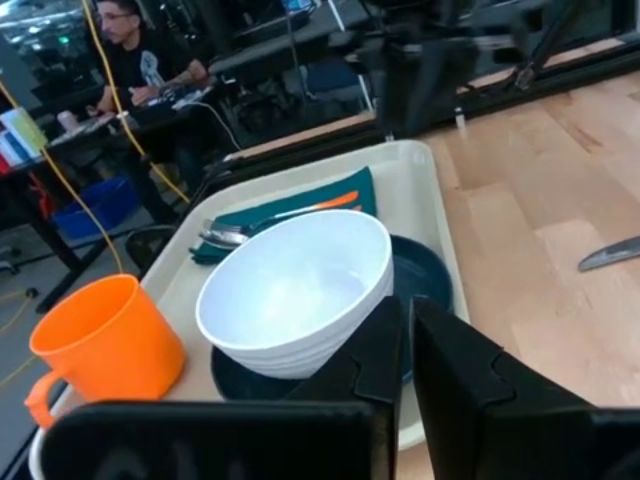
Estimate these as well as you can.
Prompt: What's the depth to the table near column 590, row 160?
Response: Around 433 mm.

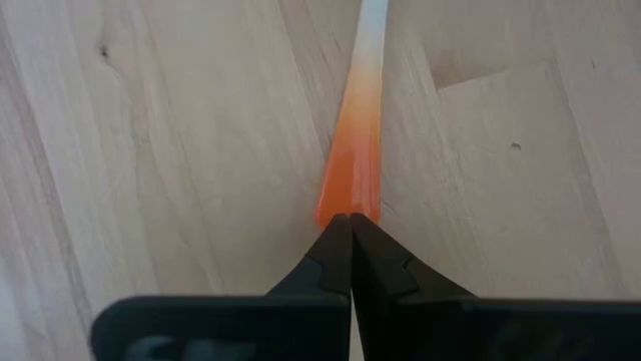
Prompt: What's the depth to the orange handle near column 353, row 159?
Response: Around 110 mm.

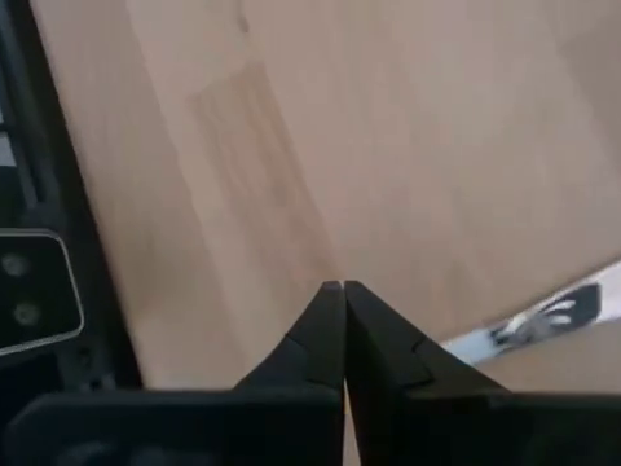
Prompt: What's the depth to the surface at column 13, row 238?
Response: Around 142 mm.

